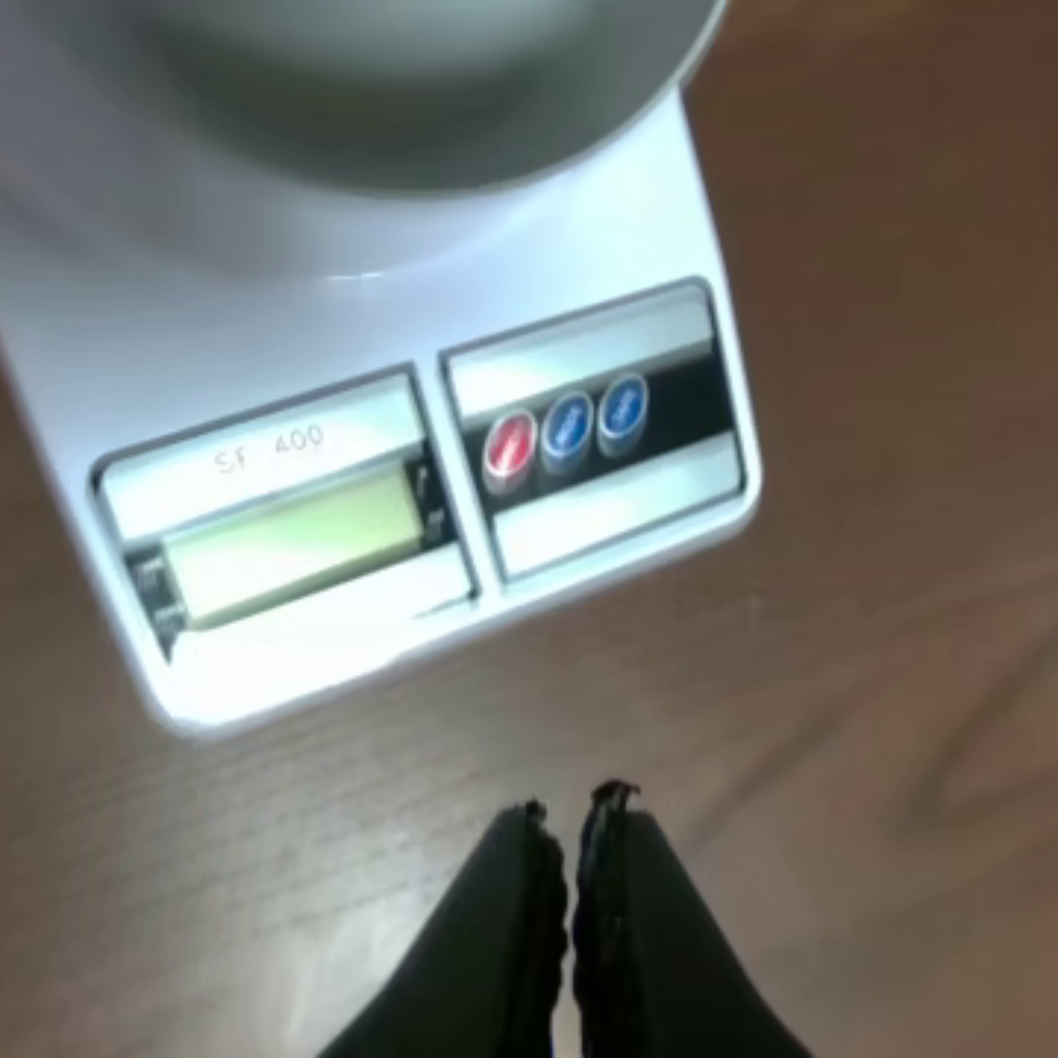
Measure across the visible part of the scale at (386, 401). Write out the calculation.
Physical size: about 15.1 cm
Opposite edges: (9, 381), (682, 116)
Size in the image = sqrt((682 - 9)^2 + (381 - 116)^2) = 723 px
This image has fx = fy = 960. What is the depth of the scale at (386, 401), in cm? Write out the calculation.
Depth = focal length * physical size / size in the image = 960 * 15.1 / 723 = 20.0 cm
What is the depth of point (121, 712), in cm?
21.0
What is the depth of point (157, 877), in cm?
21.6
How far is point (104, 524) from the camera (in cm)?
18.7
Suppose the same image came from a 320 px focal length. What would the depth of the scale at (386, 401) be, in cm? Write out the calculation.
Depth = focal length * physical size / size in the image = 320 * 15.1 / 723 = 6.7 cm
